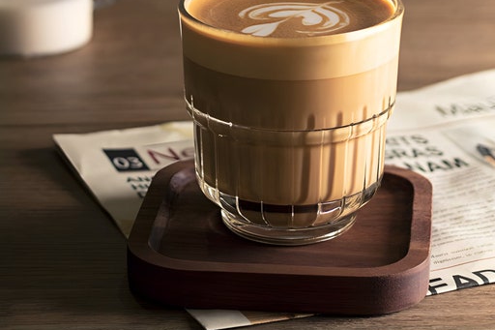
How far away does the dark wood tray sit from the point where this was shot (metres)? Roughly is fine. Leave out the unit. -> 0.52
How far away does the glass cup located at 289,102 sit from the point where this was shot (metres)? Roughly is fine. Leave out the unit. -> 0.53
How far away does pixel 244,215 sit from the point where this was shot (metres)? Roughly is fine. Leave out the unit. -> 0.55
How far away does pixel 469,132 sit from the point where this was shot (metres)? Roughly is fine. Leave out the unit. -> 0.68
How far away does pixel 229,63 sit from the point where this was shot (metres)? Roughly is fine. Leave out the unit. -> 0.53
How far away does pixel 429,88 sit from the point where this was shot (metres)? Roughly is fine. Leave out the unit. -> 0.74
